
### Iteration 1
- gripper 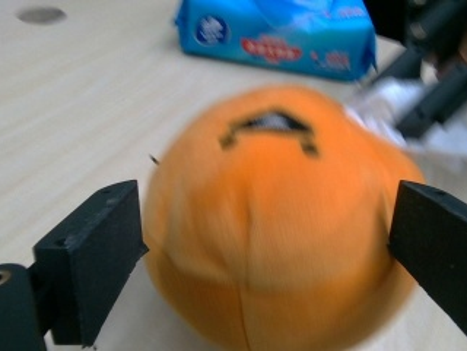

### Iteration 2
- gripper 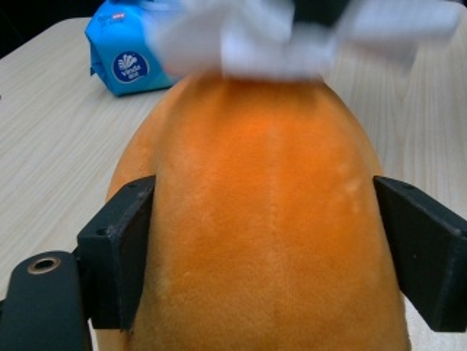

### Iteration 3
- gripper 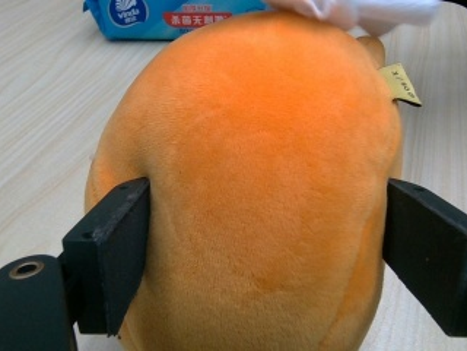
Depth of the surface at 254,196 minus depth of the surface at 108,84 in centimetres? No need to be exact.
-19 centimeters
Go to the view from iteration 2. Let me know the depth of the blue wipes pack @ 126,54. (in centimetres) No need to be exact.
29 centimeters
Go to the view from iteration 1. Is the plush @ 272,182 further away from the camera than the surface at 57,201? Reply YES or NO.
NO
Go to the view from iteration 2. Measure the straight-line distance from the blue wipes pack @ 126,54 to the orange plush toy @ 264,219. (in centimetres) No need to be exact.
28 centimeters
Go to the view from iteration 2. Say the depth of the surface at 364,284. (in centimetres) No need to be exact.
7 centimeters
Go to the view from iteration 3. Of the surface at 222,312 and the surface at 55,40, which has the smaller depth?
the surface at 222,312
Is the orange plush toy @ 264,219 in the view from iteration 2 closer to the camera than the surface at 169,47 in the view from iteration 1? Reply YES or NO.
YES
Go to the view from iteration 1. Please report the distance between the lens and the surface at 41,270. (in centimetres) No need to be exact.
6 centimeters
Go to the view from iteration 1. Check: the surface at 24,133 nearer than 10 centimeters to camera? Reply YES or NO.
NO
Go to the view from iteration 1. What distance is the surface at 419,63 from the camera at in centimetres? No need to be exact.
15 centimeters
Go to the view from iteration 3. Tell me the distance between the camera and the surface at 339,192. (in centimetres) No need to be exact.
8 centimeters
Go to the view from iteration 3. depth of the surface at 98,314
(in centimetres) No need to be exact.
6 centimeters
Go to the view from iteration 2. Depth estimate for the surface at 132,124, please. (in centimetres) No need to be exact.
29 centimeters
